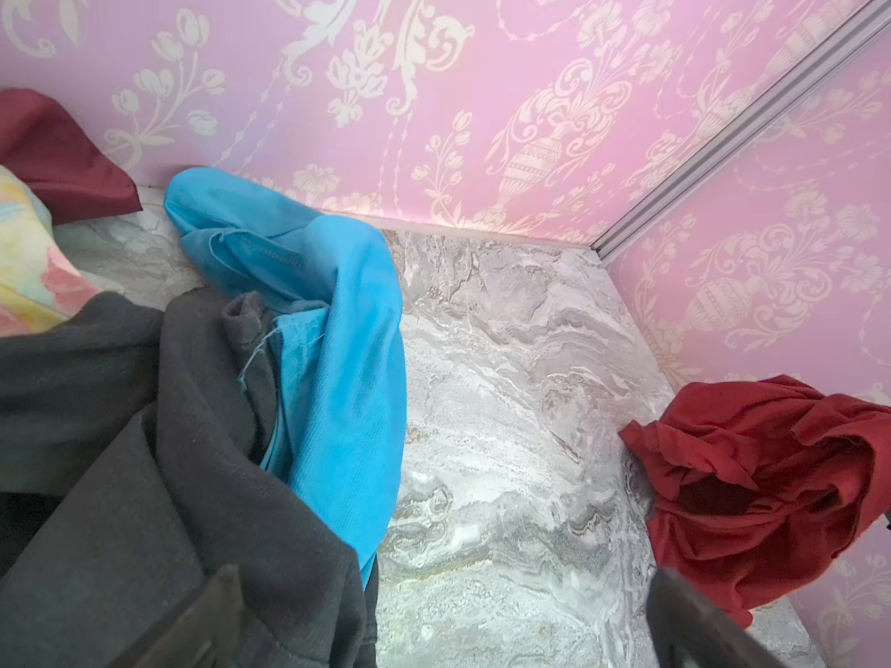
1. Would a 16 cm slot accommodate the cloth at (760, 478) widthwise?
Nope.
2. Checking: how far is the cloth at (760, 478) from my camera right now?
About 46.6 cm.
